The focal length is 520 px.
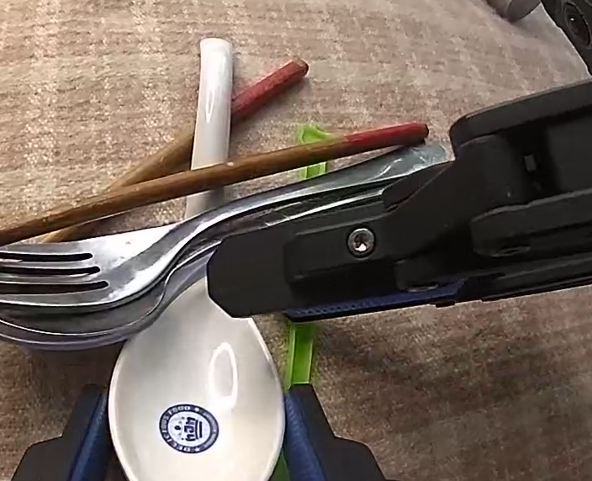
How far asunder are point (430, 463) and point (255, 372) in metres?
0.07

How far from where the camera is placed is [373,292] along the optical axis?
0.330 feet

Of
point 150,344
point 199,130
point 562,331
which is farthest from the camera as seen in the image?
point 562,331

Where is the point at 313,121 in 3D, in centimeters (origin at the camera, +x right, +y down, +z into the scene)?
(0.7, -4.4, 18.9)

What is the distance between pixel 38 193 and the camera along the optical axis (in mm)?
140

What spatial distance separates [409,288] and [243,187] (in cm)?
8.4

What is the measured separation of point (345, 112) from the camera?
196mm

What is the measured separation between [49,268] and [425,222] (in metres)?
0.09

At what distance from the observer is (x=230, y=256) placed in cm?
11.4

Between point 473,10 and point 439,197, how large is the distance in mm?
255

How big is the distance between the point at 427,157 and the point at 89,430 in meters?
0.16

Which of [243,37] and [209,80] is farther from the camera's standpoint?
[243,37]

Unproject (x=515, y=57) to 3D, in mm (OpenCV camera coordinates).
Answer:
(129, -104, 266)

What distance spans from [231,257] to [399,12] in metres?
0.19

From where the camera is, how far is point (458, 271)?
0.09 meters

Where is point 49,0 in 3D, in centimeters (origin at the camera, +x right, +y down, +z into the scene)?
(-9.4, -9.9, 17.4)

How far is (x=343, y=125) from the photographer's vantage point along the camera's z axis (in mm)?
193

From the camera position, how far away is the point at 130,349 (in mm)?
116

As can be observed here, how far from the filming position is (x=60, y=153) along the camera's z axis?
0.15 m

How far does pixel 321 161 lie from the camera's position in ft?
0.55

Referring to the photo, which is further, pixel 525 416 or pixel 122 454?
pixel 525 416

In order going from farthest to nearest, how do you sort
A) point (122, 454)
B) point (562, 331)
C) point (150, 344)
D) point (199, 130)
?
point (562, 331) → point (199, 130) → point (150, 344) → point (122, 454)

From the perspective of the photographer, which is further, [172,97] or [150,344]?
[172,97]
